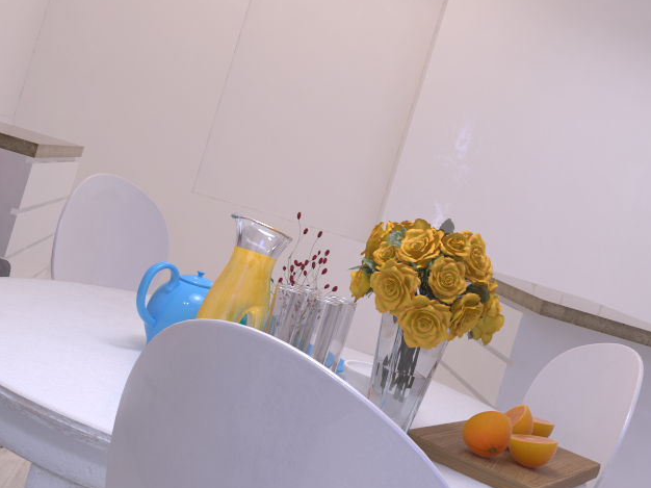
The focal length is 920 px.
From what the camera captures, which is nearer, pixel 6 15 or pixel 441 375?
pixel 441 375

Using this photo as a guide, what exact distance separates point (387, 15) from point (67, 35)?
80.8 inches

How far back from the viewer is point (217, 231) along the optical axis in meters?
5.98

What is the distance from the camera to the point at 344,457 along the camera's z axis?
702 mm

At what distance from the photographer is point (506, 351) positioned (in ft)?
9.41

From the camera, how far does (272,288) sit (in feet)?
19.9

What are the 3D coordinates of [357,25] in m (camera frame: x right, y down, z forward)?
(0.21, -1.45, 6.10)

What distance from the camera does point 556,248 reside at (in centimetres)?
627

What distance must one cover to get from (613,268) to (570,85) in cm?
131

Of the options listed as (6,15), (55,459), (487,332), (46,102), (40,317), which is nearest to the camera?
(55,459)

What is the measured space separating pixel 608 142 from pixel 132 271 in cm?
454

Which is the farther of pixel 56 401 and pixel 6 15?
pixel 6 15

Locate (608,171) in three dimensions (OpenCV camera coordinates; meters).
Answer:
(1.96, -0.50, 6.26)

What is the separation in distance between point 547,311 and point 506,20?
12.5 ft

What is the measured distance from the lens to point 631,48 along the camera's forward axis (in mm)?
6198

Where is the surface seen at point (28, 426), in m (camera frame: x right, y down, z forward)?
(-0.36, 0.22, 1.14)

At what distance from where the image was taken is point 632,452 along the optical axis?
115 inches

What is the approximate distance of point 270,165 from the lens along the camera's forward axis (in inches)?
241

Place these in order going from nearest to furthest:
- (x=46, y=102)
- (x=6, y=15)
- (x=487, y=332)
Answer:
(x=487, y=332) < (x=6, y=15) < (x=46, y=102)

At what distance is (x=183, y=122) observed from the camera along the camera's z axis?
589cm

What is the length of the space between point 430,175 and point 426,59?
0.78m

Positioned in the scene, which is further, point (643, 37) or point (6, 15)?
point (643, 37)

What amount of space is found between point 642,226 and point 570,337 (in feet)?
12.4
